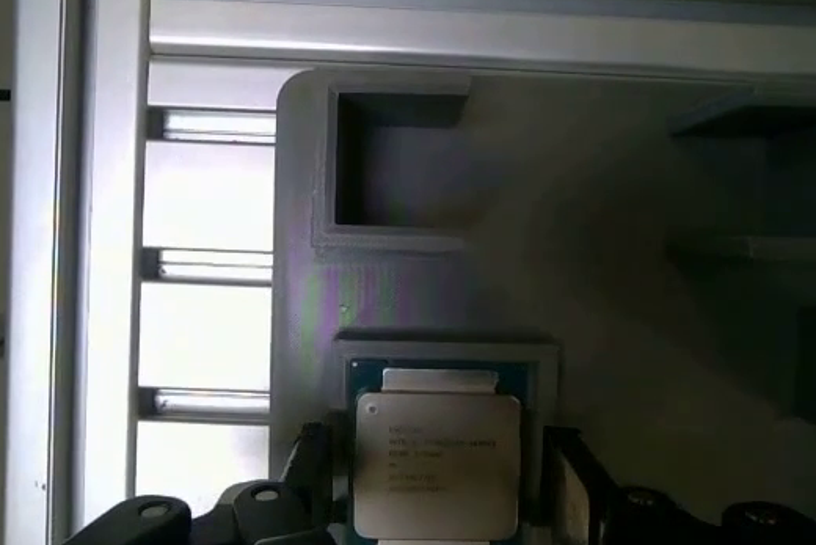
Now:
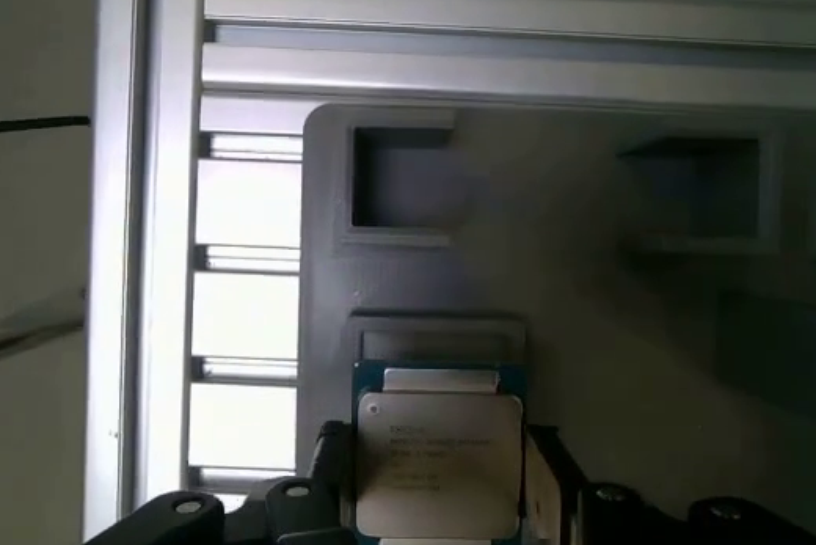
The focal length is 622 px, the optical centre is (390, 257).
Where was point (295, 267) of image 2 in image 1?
[267, 276]
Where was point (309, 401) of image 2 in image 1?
[285, 438]
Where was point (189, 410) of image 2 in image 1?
[135, 453]
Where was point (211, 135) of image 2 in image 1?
[163, 112]
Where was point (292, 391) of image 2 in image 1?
[264, 430]
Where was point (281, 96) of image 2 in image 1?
[250, 62]
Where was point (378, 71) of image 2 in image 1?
[371, 31]
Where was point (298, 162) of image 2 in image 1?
[271, 145]
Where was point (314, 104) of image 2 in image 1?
[291, 72]
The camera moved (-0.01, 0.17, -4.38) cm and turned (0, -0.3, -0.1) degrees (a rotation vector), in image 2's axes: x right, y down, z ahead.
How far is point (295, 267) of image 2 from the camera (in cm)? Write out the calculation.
Match in image 1: (267, 276)
Lens distortion: small
Corrected for the turn = (267, 276) rotated by (0, 0.3, 0.1) degrees = (270, 276)
Parallax in x = 270 - 295 = -25 px
Pixels from centre = 270 - 390 = -120 px
Depth = (focal length * move right - pixels from centre * move ahead) / parallax = (622 * (-0.01) - (-120) * (-4.38)) / (-25) = (-6.22 - 525.6) / (-25) = -531.82 / (-25) = 21.3 cm
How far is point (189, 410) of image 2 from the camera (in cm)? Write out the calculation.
Match in image 1: (135, 453)
Lens distortion: small
Corrected for the turn = (135, 453) rotated by (0, 0.3, 0.1) degrees = (138, 452)
Parallax in x = 138 - 189 = -51 px
Pixels from centre = 138 - 390 = -252 px
Depth = (focal length * move right - pixels from centre * move ahead) / parallax = (622 * (-0.01) - (-252) * (-4.38)) / (-51) = (-6.22 - 1103.76) / (-51) = -1109.98 / (-51) = 21.8 cm
